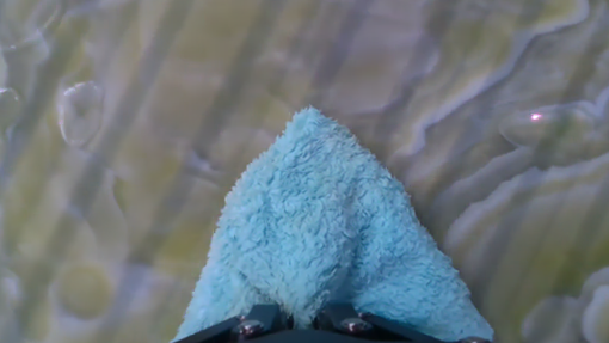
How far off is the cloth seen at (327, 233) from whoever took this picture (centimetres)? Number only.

17.8

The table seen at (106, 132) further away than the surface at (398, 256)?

yep

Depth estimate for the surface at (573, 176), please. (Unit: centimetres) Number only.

28.0

